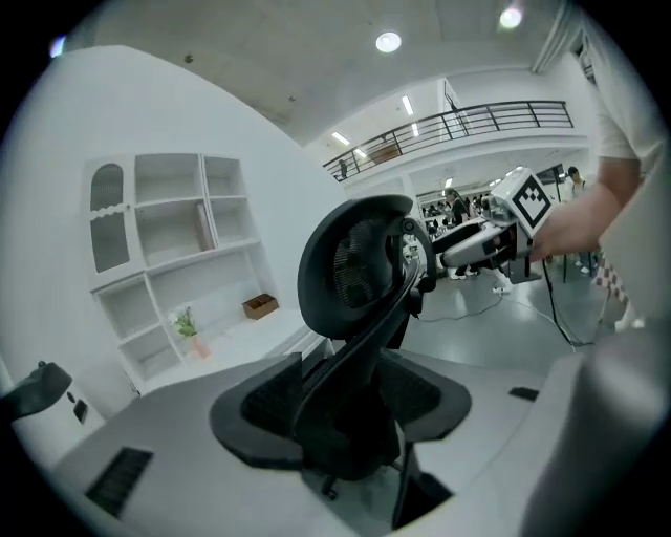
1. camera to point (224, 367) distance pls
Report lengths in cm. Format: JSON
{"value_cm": 52.2}
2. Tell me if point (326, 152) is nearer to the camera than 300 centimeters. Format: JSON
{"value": false}
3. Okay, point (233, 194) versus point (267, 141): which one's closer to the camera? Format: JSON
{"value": "point (233, 194)"}
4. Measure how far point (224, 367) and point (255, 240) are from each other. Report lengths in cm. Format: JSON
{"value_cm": 79.0}
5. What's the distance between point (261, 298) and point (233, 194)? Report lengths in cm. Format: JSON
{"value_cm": 83.9}
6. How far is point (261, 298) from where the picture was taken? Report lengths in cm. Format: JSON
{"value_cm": 112.1}
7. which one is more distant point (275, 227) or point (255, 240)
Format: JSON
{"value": "point (275, 227)"}
